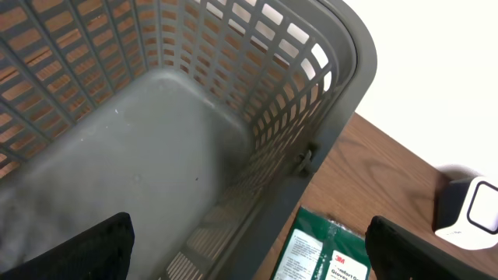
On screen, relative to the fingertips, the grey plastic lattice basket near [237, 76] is higher.
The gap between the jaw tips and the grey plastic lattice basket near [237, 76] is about 0.32 m.
